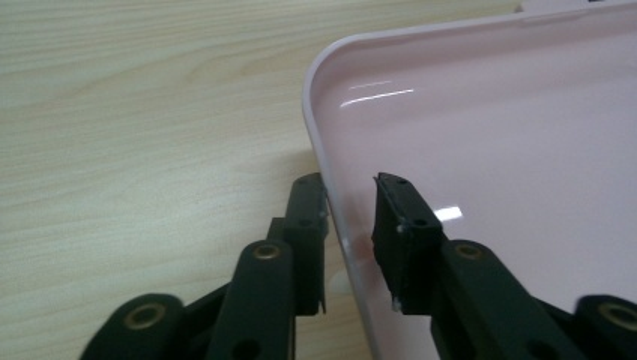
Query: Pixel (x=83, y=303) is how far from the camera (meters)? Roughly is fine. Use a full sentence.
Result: From the lens, pixel (x=83, y=303) is about 0.17 m away.
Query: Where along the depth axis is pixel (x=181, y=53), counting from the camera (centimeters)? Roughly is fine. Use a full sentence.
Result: In this image, the depth of pixel (x=181, y=53) is roughly 20 cm.
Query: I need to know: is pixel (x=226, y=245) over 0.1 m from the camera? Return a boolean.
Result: True
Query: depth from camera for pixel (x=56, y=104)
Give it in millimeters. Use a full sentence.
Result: Along the camera's viewing axis, pixel (x=56, y=104) is 186 mm out.
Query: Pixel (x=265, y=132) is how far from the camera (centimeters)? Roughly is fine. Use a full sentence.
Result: Pixel (x=265, y=132) appears at a camera distance of 20 cm.
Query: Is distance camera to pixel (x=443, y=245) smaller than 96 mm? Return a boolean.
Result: True
